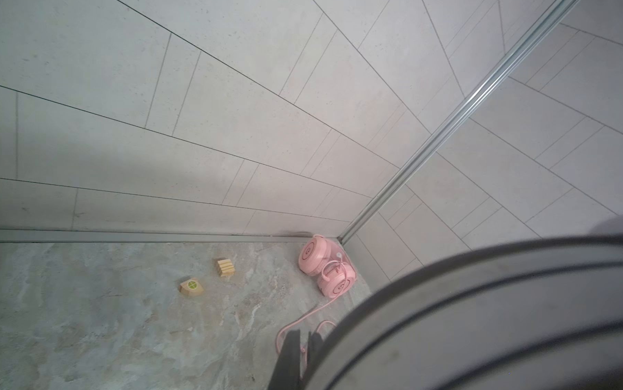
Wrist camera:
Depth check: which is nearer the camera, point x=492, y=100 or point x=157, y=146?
Closer: point x=157, y=146
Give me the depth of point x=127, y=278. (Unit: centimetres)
35 centimetres from the camera.
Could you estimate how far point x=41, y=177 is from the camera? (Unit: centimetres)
31 centimetres, roughly.
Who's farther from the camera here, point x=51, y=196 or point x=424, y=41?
Point x=424, y=41 lies farther out.
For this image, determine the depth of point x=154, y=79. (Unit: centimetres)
That's 31 centimetres.
